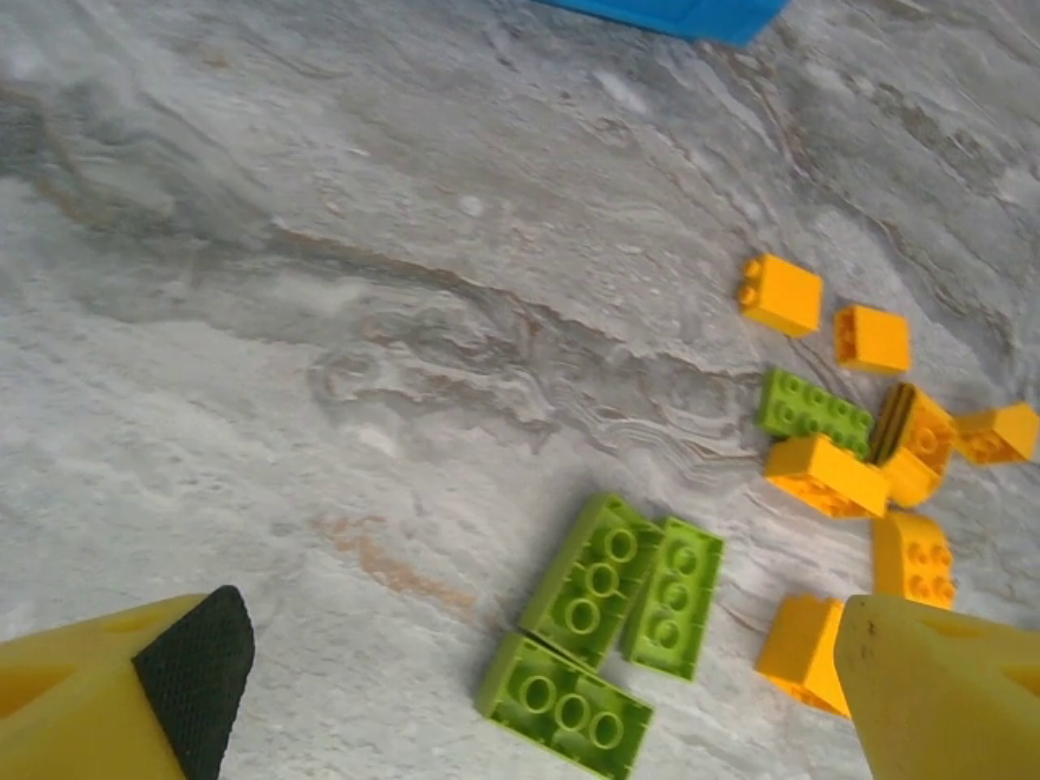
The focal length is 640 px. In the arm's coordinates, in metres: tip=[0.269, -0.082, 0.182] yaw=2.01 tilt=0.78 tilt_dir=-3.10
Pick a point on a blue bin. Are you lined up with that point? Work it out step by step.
Blue bin: at (732, 23)
Going straight down, the gripper lands at: (382, 585)
Gap right in the picture ≈ 0.158 m
Gap up in the picture ≈ 0.279 m
Picture right, in the arm's axes = (cos(yaw), sin(yaw)) = (cos(2.01), sin(2.01)) = (-0.425, 0.905)
Picture up, in the arm's axes = (-sin(yaw), cos(yaw)) = (-0.905, -0.425)
Move = gap right × picture right + gap up × picture up = 0.158 × (-0.425, 0.905) + 0.279 × (-0.905, -0.425) = (-0.320, 0.024) m
Target = tip + move = (0.269, -0.082) + (-0.320, 0.024) = (-0.051, -0.058) m
Distance to move = √((-0.320)² + 0.024²) = 0.321 m
Lined up (within 0.02 m)? 0.321 ≥ 0.02, so no
